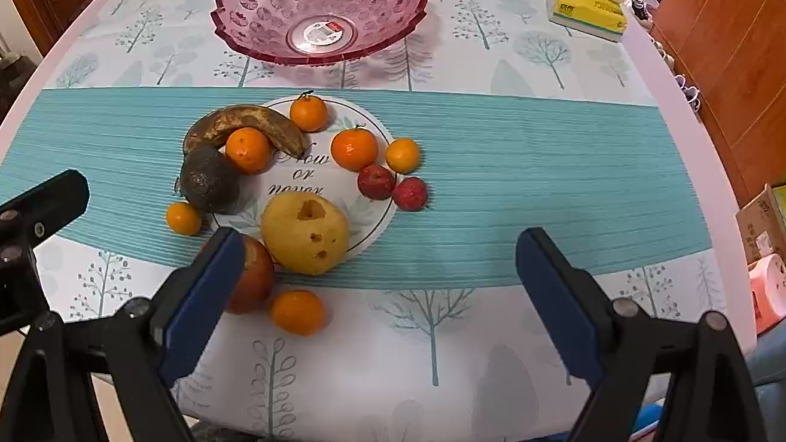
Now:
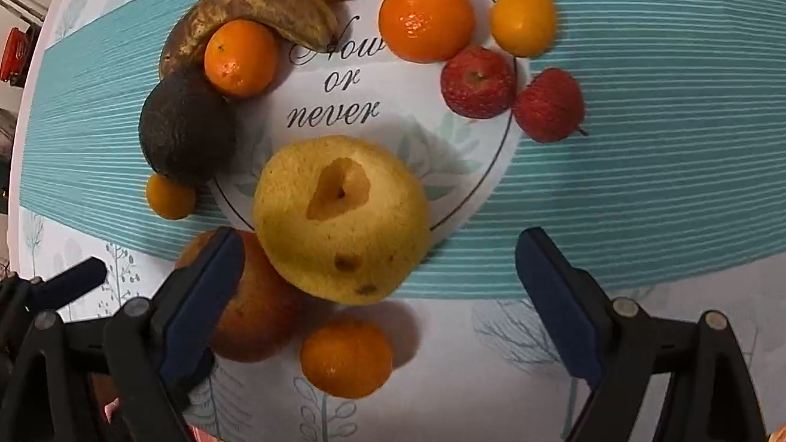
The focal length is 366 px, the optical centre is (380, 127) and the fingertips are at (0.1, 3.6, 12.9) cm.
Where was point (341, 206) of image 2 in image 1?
[313, 218]
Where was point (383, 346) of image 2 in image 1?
[319, 303]
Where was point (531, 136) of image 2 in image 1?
[400, 208]
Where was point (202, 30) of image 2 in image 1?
[223, 127]
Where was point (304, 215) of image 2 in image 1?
[295, 217]
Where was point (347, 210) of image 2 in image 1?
[315, 219]
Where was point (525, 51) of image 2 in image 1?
[401, 170]
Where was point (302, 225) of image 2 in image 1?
[294, 222]
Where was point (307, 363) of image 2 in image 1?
[277, 311]
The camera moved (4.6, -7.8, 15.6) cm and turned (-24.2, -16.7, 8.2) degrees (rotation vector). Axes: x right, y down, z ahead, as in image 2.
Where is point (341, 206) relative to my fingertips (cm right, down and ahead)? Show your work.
Match in image 1: (313, 218)
Lens distortion: small
With the camera's turn undone = (313, 218) rotated by (24.2, 16.7, -8.2) degrees = (424, 61)
Parallax in y = 61 - 206 = -145 px
Pixels from centre = 61 - 127 = -66 px
Depth = (focal length * move down - pixels from centre * move ahead) / parallax = (366 * (-7.8) - (-66) * 15.6) / (-145) = (-2854.8 - (-1029.6)) / (-145) = -1825.2 / (-145) = 12.6 cm
Right of the camera = (x - centre x) * depth / focal length = (341 - 380) * 12.6 / 366 = -1.3 cm
Down from the camera = (y - centre y) * depth / focal length = (206 - 127) * 12.6 / 366 = 2.7 cm
Offset = (right, down, depth) - fingertips = (-1.3, 2.7, 12.6) - (0.1, 3.6, 12.9) = (-1.4, -0.9, -0.3) cm
Between the fingers? yes
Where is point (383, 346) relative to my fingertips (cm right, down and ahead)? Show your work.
Match in image 1: (319, 303)
Lens distortion: noticeable, but triangulation still works here
With the camera's turn undone = (319, 303) rotated by (24.2, 16.7, -8.2) degrees = (441, 135)
Parallax in y = 135 - 346 = -211 px
Pixels from centre = 135 - 127 = 8 px
Depth = (focal length * move down - pixels from centre * move ahead) / parallax = (366 * (-7.8) - 8 * 15.6) / (-211) = (-2854.8 - 124.8) / (-211) = -2979.6 / (-211) = 14.1 cm
Right of the camera ≈ 0.1 cm
Down from the camera ≈ 9.6 cm
Offset = (right, down, depth) - fingertips = (0.1, 9.6, 14.1) - (0.1, 3.6, 12.9) = (0.0, 6.0, 1.2) cm
Between the fingers? no
